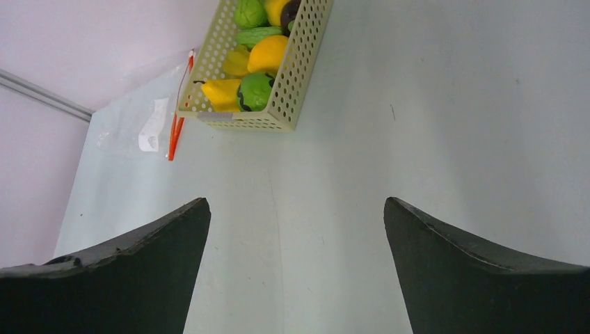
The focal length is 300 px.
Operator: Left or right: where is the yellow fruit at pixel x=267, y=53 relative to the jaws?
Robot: left
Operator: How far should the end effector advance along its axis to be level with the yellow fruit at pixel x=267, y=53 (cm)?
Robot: 36.2 centimetres
